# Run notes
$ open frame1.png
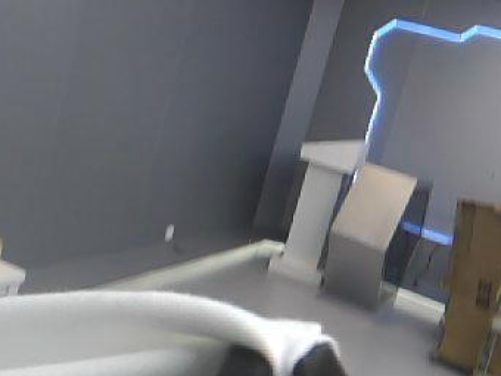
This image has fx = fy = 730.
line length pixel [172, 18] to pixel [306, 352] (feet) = 14
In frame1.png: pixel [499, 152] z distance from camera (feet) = 17
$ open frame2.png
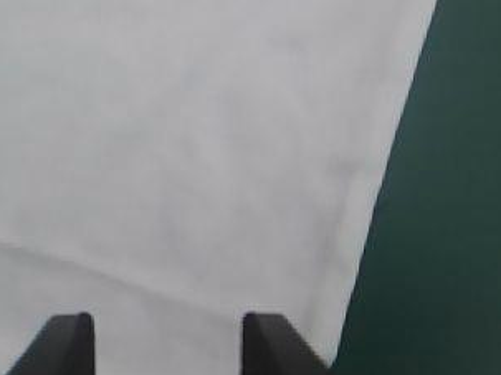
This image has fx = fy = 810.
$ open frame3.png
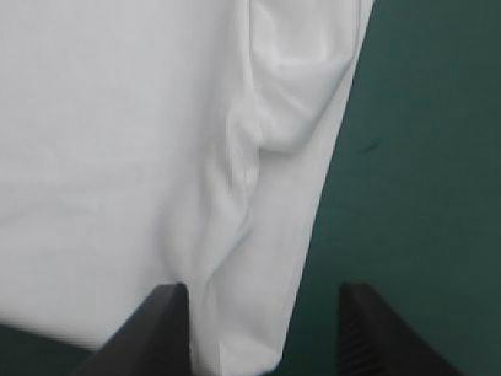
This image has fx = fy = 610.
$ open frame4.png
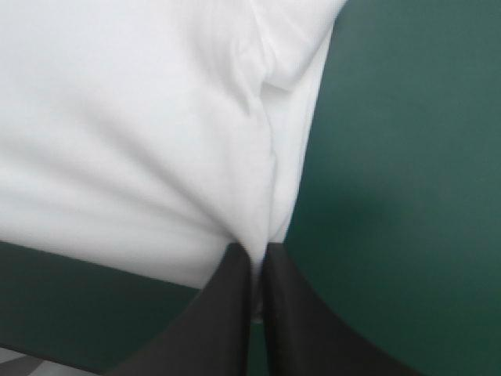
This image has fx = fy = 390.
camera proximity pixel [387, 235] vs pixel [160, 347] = pixel [160, 347]
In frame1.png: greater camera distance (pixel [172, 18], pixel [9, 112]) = pixel [172, 18]
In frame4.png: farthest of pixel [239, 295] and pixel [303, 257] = pixel [303, 257]
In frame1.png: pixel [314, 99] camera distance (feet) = 19
